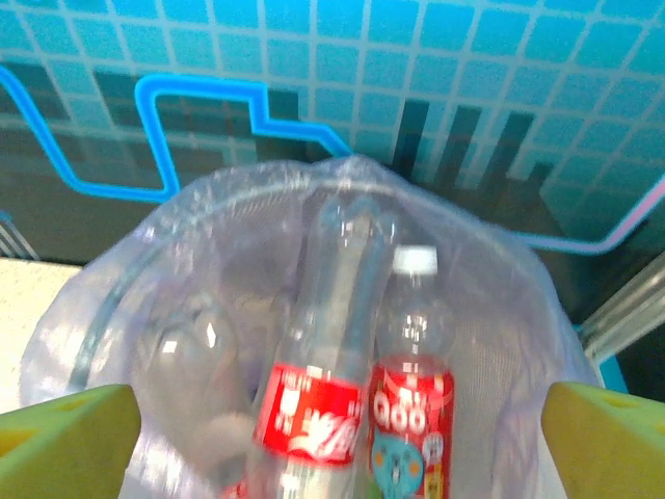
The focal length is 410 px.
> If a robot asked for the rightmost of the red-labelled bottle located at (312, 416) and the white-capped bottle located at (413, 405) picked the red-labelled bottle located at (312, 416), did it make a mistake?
Yes
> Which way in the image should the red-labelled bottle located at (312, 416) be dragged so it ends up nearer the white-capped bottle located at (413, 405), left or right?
Right
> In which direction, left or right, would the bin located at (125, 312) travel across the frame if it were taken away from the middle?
Left
